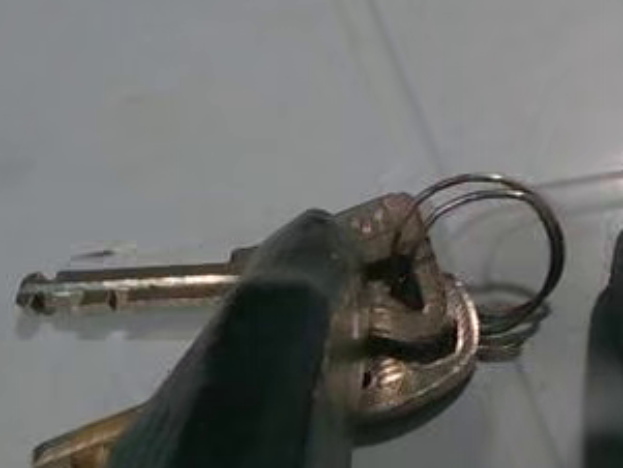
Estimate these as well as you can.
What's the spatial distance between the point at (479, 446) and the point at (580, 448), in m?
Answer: 0.011 metres
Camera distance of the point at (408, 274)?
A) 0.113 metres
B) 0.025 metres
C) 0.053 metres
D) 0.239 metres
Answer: A
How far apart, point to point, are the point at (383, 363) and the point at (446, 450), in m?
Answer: 0.013 metres
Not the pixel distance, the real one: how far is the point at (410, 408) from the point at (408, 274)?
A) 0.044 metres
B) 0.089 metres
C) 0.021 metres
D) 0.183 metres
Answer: C
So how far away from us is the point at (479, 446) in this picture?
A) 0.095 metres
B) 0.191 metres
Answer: A
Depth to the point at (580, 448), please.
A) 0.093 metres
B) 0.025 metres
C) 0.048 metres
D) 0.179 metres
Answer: A
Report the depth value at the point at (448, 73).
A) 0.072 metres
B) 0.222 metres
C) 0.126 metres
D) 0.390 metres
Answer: C
